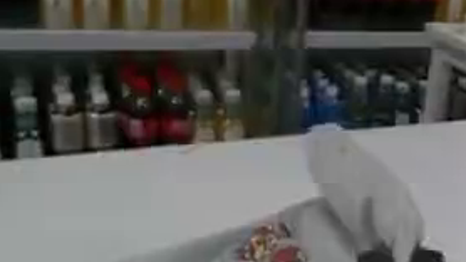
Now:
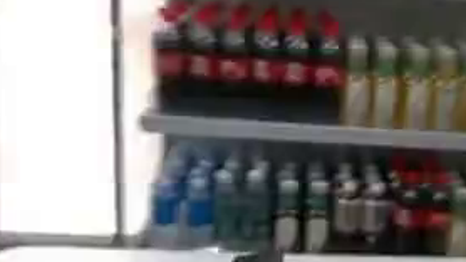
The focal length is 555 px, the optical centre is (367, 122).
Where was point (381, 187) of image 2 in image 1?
[106, 97]
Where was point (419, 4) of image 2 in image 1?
out of view
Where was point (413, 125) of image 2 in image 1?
[134, 25]
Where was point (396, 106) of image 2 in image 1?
[111, 4]
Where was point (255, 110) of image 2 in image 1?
out of view
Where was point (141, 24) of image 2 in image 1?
out of view
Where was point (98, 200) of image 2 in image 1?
out of view
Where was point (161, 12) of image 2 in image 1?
out of view
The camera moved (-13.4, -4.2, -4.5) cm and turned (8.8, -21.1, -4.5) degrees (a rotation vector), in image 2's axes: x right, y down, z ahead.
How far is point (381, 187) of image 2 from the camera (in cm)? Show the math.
Match in image 1: (106, 97)
Lens distortion: small
Without the rotation = (106, 97) rotated by (-8.8, 21.1, 4.5) degrees = (326, 171)
Shift in x = 326 - 381 = -55 px
Pixels from centre = 326 - 367 = -41 px
Depth = (focal length * move right - pixels from centre * move ahead) / shift = (555 * (-13.4) - (-41) * (-4.5)) / (-55) = (-7437 - 184.5) / (-55) = -7621.5 / (-55) = 138.6 cm
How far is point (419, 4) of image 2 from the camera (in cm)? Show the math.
Match in image 1: out of view, so can't triangulate
Estimated depth: about 162.4 cm
